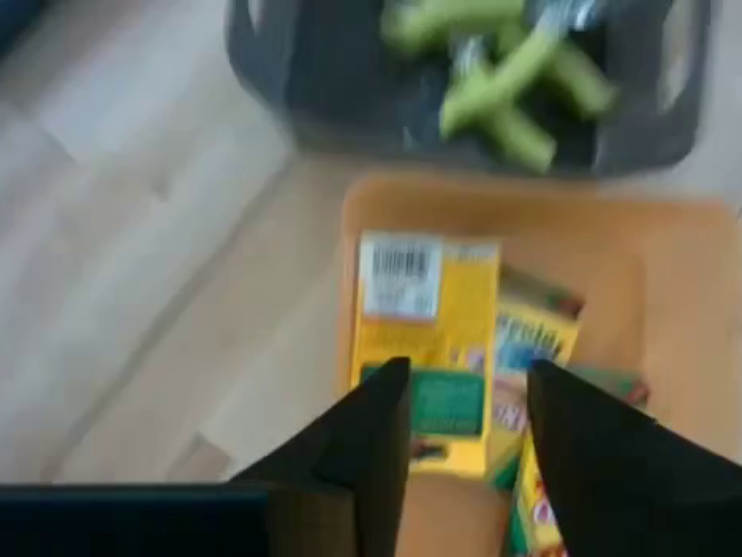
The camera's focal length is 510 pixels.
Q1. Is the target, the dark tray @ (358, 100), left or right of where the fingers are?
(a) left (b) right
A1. a

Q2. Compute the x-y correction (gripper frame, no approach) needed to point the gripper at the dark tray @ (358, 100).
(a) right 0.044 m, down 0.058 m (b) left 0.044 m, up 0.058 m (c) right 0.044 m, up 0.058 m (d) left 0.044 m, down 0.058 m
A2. b

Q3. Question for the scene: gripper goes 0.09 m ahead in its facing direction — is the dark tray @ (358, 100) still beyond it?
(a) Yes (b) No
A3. a

